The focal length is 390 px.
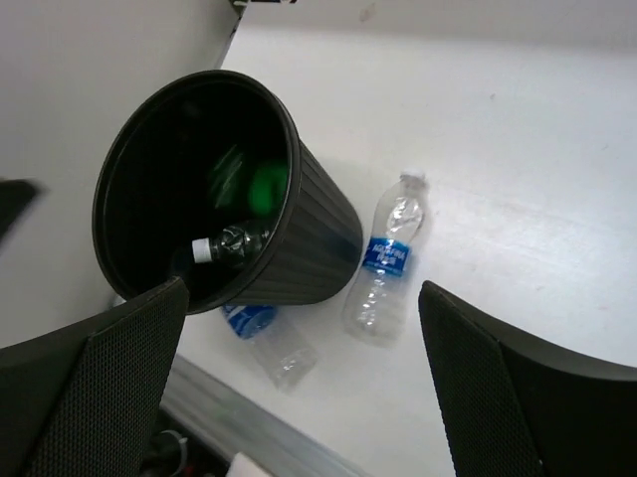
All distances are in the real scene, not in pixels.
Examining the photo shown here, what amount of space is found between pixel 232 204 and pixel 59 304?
437 mm

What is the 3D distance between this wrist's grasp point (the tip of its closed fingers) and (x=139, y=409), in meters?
0.067

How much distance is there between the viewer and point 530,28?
0.520 metres

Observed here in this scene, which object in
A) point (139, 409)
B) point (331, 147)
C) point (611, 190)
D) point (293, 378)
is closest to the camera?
point (139, 409)

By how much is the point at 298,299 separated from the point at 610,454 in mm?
436

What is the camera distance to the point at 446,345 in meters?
0.118

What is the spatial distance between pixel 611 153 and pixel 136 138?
0.541 metres

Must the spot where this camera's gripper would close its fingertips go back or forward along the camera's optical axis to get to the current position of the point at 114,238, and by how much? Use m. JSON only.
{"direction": "forward", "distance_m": 0.258}

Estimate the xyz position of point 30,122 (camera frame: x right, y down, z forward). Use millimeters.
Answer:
(-425, -180, 568)

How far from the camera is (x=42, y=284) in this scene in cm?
67.2

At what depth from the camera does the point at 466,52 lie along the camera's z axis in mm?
551

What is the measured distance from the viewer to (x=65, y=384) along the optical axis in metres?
0.078

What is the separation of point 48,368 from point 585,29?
64.5 centimetres

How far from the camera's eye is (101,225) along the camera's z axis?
15.77 inches

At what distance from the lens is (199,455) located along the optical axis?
1.950ft

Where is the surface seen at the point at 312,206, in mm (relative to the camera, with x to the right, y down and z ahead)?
(-7, -37, 378)

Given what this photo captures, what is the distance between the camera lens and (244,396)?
1.939 feet

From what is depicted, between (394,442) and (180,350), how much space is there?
14.85 inches

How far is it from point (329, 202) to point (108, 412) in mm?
351

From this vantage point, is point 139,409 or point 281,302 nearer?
point 139,409

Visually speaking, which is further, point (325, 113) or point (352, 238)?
point (325, 113)

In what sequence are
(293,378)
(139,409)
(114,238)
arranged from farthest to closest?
(293,378) → (114,238) → (139,409)

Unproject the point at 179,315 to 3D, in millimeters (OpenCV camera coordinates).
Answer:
(-51, 26, 142)

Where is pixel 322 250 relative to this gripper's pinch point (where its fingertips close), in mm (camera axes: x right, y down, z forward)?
(11, -10, 281)

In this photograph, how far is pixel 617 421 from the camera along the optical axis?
0.173ft

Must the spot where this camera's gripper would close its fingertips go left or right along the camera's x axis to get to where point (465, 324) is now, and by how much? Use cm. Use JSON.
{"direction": "right", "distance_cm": 4.5}

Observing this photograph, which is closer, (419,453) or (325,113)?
(419,453)
